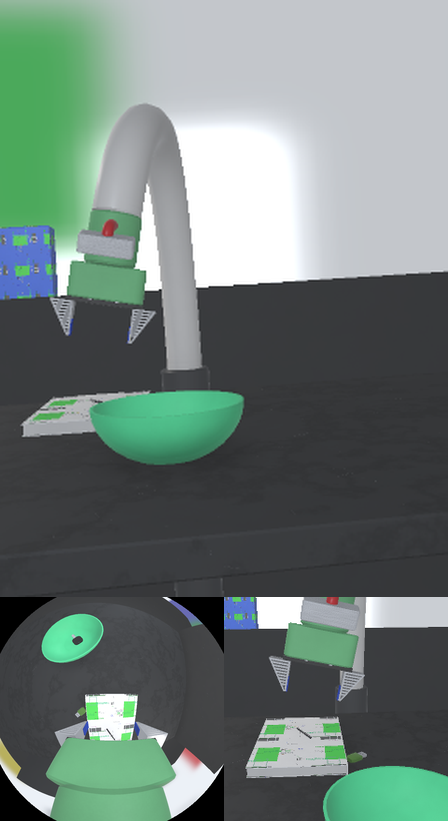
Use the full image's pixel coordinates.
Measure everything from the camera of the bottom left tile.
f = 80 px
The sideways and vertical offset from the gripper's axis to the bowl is 13 cm to the left and 20 cm up.
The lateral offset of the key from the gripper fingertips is 10 cm to the left.
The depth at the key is 14 cm.
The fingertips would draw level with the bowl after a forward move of 9 cm.
